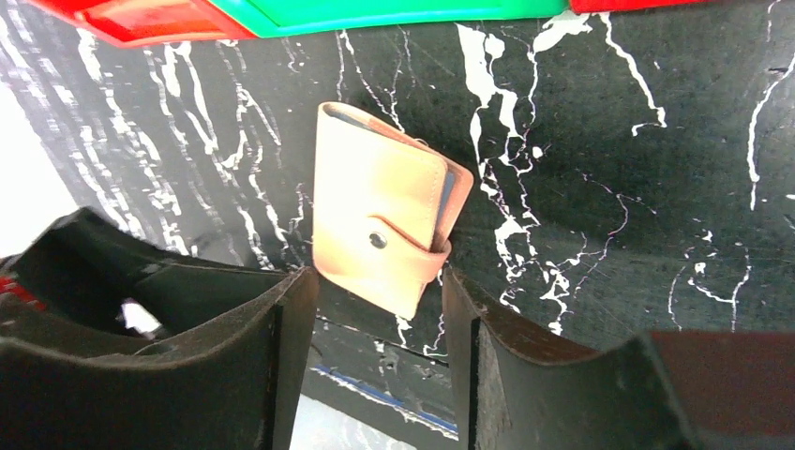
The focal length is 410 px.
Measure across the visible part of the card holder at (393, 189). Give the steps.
Physical size ≈ 7.9 cm
Opposite edges: (315, 179), (450, 251)
Apparent size = sqrt((450 - 315)^2 + (251 - 179)^2) = 153 px
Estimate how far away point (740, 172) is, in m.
0.128
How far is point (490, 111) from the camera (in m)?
0.163
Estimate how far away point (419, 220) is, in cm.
18.6
